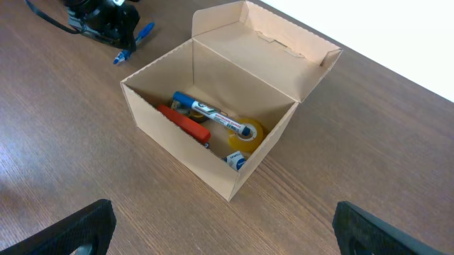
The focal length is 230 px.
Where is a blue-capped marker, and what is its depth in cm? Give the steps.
Pixel: (188, 102)
Endpoints: (173, 94), (249, 132)
Apparent size = √((249 − 173)² + (132 − 94)²) = 85 px
Real size ≈ 13.9 cm
Depth = focal length × real size / apparent size = 230 × 13.9 / 85 = 37.6 cm
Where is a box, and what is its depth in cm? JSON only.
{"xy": [252, 62], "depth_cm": 34.4}
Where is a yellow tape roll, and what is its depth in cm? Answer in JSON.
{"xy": [245, 144], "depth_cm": 35.8}
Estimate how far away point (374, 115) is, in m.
0.437
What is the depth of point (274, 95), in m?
0.318
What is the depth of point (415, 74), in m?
0.503
